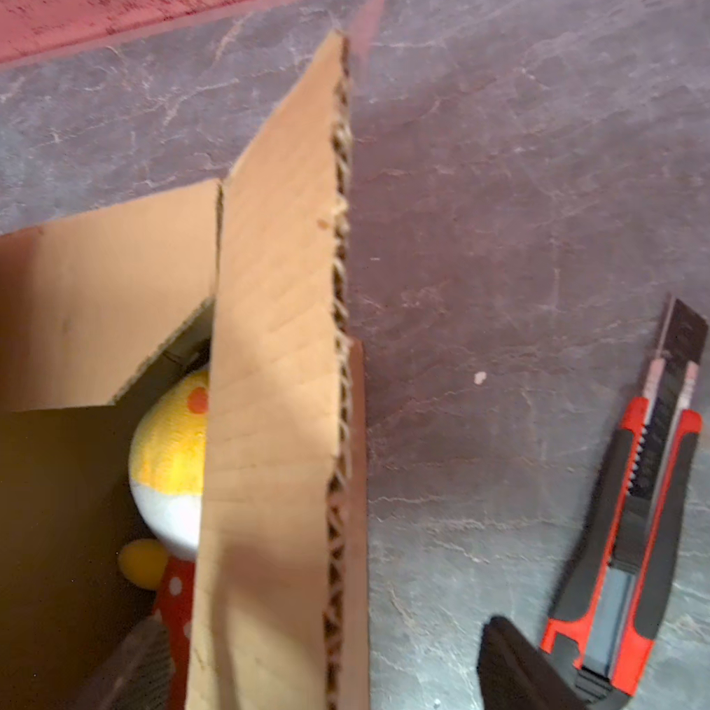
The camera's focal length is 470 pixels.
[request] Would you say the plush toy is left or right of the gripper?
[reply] left
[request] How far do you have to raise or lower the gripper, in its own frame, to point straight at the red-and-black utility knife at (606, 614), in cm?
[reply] 9.5 cm down
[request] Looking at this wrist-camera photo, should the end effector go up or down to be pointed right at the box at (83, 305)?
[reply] up
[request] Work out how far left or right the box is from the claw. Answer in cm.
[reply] 7.6 cm left
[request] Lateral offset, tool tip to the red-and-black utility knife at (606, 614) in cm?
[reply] 13.2 cm right
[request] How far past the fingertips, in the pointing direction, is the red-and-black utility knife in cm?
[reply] 8.1 cm
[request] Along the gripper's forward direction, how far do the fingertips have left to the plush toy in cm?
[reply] 12.3 cm
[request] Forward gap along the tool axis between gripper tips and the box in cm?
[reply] 9.3 cm
